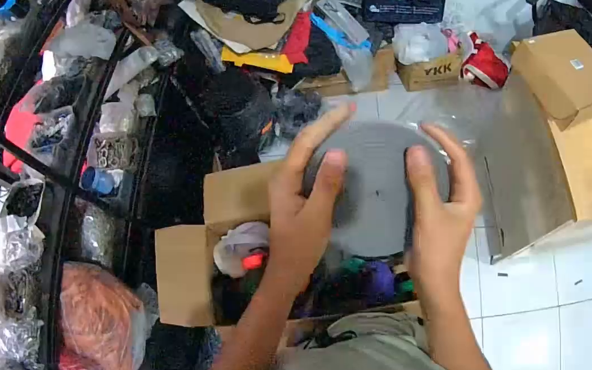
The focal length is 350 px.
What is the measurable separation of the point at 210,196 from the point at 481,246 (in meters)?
1.216

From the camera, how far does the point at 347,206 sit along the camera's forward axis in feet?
1.016

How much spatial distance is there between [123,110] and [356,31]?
110.0cm

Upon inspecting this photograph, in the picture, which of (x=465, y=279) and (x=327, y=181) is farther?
(x=465, y=279)

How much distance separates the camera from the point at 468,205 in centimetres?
27.6

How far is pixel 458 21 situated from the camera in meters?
1.661

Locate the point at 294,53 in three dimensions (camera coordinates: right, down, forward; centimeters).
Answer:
(-1.3, -58.7, 147.8)

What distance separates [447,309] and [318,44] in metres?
1.468

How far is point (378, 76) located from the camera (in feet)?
5.755

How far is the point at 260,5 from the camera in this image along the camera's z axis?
138.3 centimetres

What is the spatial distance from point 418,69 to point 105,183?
149.5 centimetres

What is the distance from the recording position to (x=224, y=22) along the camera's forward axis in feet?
4.473

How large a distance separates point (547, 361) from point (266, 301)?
163.4 cm

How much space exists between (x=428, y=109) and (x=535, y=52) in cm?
90.5

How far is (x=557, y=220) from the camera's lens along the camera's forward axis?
2.619ft

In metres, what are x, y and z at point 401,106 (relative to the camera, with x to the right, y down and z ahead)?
(0.550, -0.421, 1.752)

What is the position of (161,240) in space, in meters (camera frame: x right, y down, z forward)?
(-0.370, 0.150, 0.898)

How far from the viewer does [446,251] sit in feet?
0.900

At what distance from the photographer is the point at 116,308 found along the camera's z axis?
777 mm
